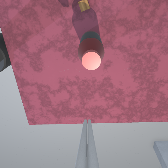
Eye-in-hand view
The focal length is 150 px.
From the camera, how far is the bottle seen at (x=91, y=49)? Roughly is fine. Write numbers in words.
two hundred forty millimetres
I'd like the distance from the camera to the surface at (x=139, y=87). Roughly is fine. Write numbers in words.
four hundred twenty-three millimetres
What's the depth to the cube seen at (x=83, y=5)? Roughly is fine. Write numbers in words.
three hundred fourteen millimetres
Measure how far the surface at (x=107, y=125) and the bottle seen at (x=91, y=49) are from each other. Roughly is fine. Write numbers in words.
one thousand three hundred thirty-seven millimetres
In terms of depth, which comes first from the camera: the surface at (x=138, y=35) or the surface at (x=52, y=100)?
the surface at (x=138, y=35)
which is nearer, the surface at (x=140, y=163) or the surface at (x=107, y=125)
the surface at (x=107, y=125)
